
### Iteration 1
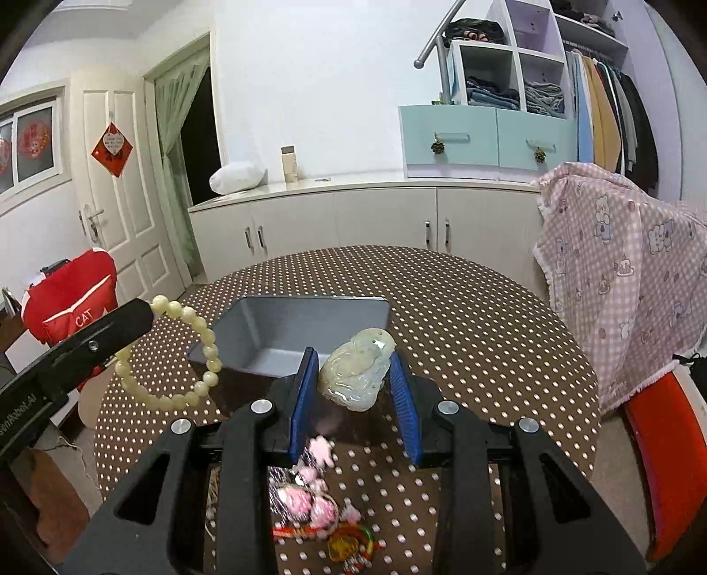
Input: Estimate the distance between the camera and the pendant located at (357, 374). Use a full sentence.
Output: The pendant located at (357, 374) sits 0.11 m from the camera.
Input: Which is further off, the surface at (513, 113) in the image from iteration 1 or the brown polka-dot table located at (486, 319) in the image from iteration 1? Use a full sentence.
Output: Measured from the camera, the farther of the surface at (513, 113) in the image from iteration 1 and the brown polka-dot table located at (486, 319) in the image from iteration 1 is the surface at (513, 113) in the image from iteration 1.
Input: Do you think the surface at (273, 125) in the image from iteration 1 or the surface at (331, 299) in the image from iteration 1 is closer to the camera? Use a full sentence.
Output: Comparing how far the surface at (273, 125) in the image from iteration 1 and the surface at (331, 299) in the image from iteration 1 are from the camera, the nearer is the surface at (331, 299) in the image from iteration 1.

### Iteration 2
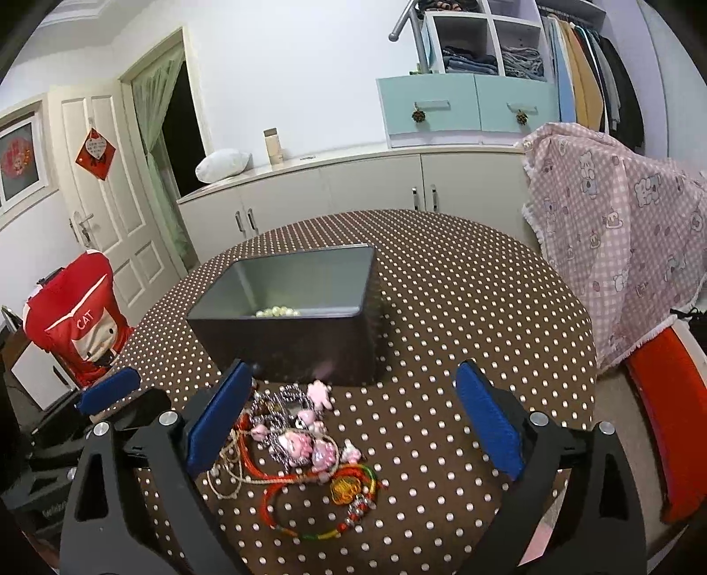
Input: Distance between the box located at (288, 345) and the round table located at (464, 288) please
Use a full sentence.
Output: distance from the box located at (288, 345) to the round table located at (464, 288) is roughly 0.18 m
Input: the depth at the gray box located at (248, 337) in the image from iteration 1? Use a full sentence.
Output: The estimated depth of the gray box located at (248, 337) in the image from iteration 1 from the camera is 0.25 m.
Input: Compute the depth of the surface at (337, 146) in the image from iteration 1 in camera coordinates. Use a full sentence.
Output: The distance from the camera to the surface at (337, 146) in the image from iteration 1 is 1.29 m.
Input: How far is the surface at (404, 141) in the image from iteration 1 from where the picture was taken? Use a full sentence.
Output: The distance from the camera to the surface at (404, 141) in the image from iteration 1 comes out to 0.90 m.
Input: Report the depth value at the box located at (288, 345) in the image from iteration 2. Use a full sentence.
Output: The box located at (288, 345) in the image from iteration 2 sits 0.17 m from the camera.
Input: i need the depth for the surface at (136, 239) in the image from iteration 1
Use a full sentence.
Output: The distance between the lens and the surface at (136, 239) in the image from iteration 1 is 1.51 m.
